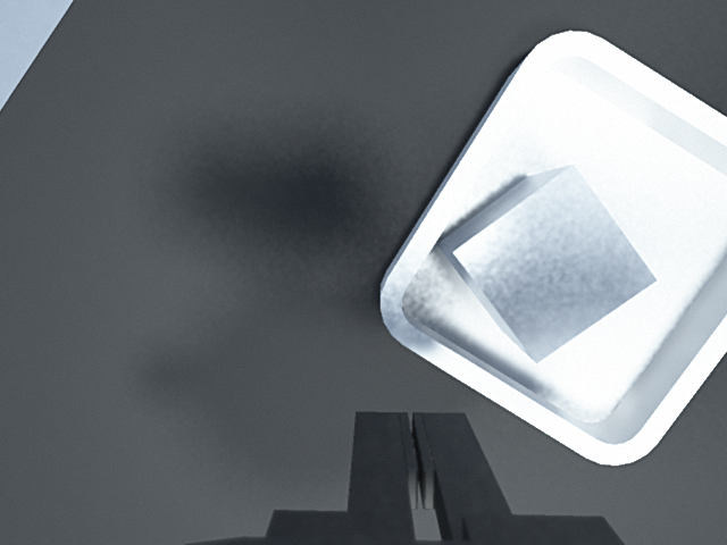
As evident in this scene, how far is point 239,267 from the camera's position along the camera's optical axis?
7.18 inches

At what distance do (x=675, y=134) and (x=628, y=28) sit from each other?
40 mm

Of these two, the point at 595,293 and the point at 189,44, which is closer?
the point at 595,293

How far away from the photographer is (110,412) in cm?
19.1

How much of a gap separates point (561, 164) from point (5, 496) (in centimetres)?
25.3

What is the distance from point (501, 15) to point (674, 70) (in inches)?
2.45

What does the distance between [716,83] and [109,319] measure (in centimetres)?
23.5

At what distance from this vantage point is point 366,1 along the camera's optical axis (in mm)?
170

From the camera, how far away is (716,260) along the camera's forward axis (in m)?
0.17

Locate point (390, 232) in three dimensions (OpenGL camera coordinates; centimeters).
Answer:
(1.0, 1.5, -17.9)

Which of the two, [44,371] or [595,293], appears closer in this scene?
[595,293]

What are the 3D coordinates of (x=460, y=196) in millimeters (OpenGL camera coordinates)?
(31, 24, -156)

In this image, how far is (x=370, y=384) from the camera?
0.19 m

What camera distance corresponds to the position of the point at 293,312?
184mm

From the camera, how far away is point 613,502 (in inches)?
7.41

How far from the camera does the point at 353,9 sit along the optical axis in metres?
0.17

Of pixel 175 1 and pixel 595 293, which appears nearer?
pixel 595 293
